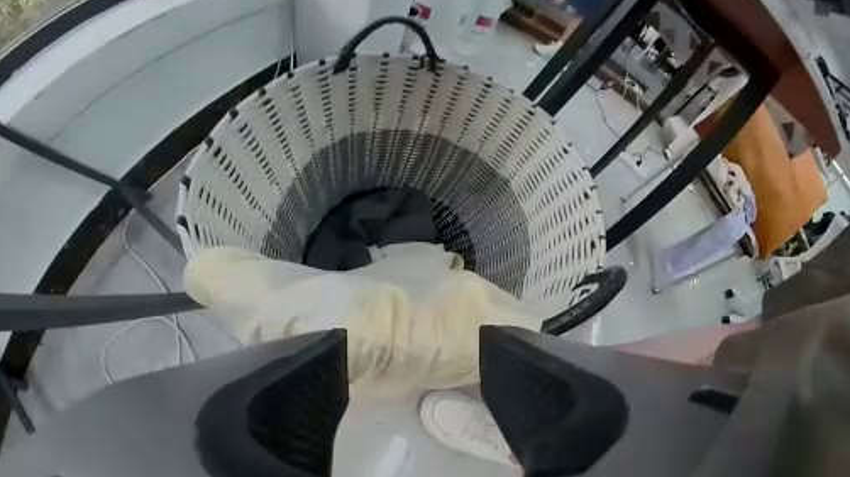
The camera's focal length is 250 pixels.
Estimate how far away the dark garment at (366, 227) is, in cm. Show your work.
Actual size ≈ 11.2 cm
Edges: (355, 194), (372, 246)
Size in pixels = sqrt((372 - 355)^2 + (246 - 194)^2) = 55 px
Depth = focal length * actual size / size in pixels = 250 * 11.2 / 55 = 50.9 cm
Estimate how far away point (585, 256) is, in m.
0.261
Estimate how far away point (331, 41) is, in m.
0.708
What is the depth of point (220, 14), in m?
0.448
